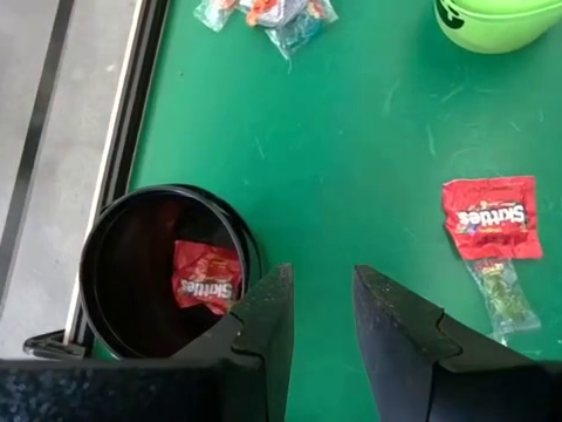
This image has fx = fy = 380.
Which of the black bowl at <101, 236> and the red packet at <206, 278> is the camera farther from? Reply in plain English. The red packet is farther.
What's the spatial distance between the black bowl at <101, 236> and the red packet at <206, 278>? I need it in centimetres. Reply in plain English. They're about 11.4 centimetres apart.
Can you tell how far point <415, 131> is from the camera? I need it in centimetres. Reply in plain English. Around 36.6 centimetres.
How much extra distance from the camera does point <401, 77> have compared with point <396, 375>? I need it in centimetres. Reply in plain English. Looks like 29.9 centimetres.
Depth of point <437, 46> from the viewer? I need it in centimetres. Reply in plain English. Estimated at 36.5 centimetres.
What's the length of the vector from point <461, 329> to point <401, 77>? I need it in centimetres. Reply in plain English. Close to 35.2 centimetres.
Pick the nearer of point <461, 329> and point <540, 164>. Reply in plain English. Point <461, 329> is in front.
